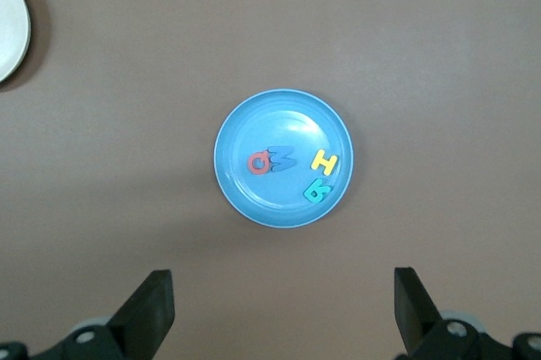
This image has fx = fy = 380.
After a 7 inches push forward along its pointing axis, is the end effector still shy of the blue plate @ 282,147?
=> yes
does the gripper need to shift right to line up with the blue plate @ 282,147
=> no
